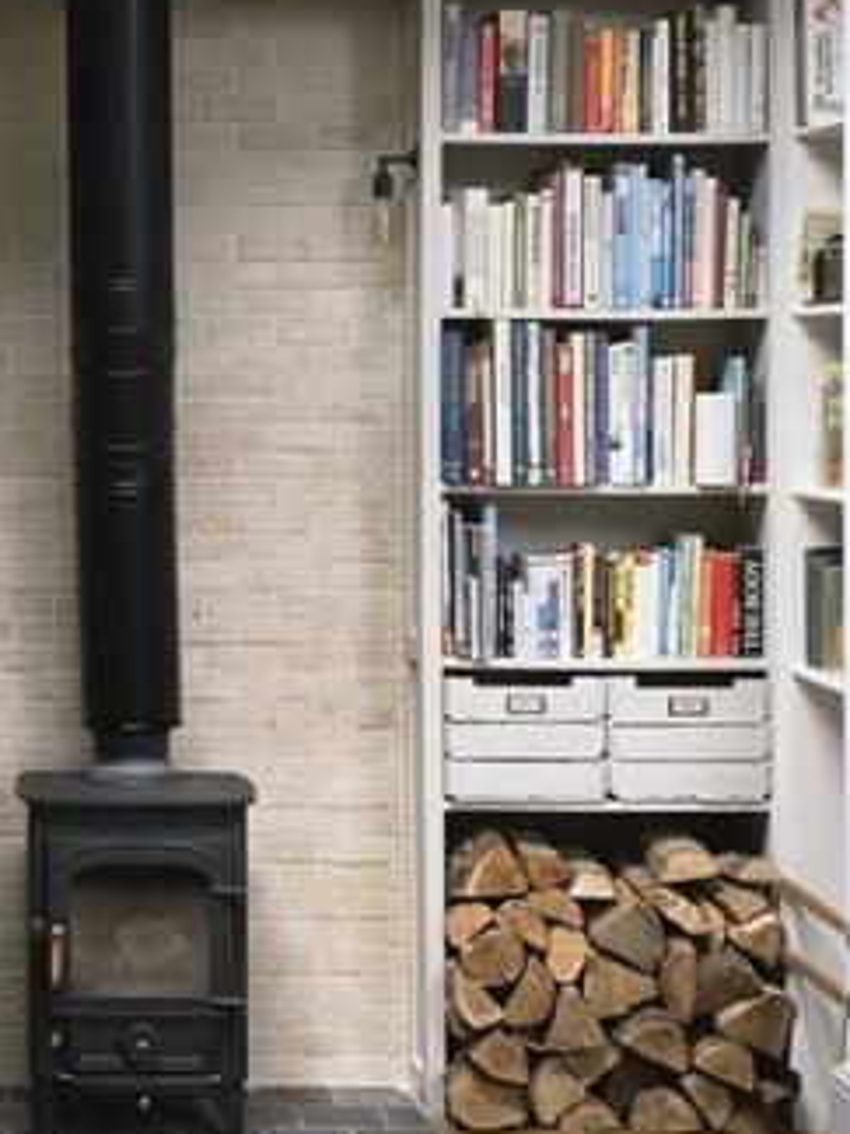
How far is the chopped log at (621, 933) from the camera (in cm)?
428.9
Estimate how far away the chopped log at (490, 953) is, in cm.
430.9
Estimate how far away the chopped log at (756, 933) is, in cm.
427.7
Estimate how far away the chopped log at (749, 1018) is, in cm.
426.6
